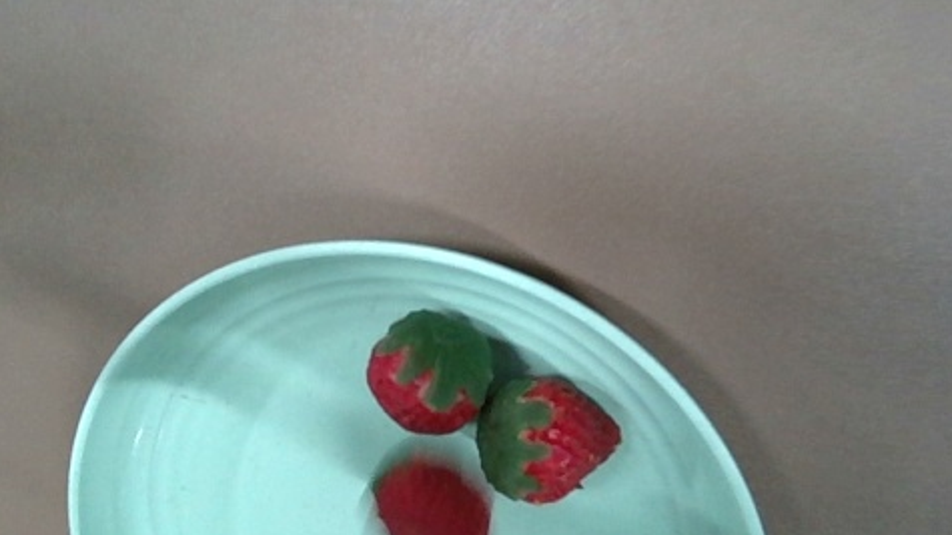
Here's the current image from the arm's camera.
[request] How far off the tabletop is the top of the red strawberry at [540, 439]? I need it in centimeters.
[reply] 3.2 cm
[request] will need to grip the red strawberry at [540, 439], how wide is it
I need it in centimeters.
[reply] 3.1 cm
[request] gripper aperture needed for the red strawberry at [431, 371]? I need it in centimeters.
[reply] 2.9 cm
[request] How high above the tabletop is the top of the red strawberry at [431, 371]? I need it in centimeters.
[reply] 3.3 cm
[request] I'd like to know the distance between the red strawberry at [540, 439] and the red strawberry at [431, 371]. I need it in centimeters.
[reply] 3.0 cm
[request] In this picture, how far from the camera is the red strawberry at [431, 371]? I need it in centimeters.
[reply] 18.5 cm
